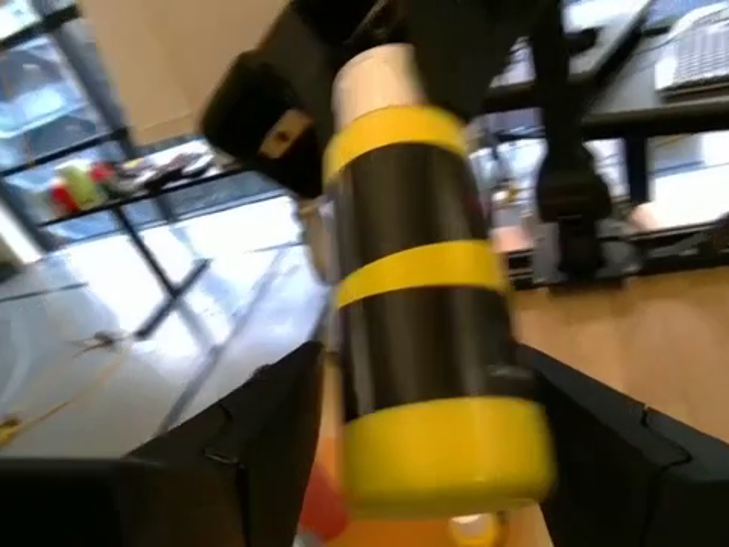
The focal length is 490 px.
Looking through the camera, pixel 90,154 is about 153.3 inches away.
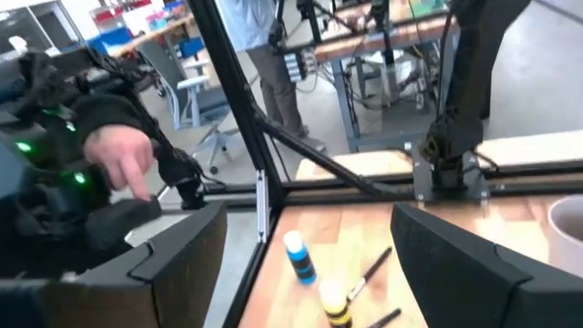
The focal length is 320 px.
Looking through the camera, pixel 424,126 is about 76.2 inches away.
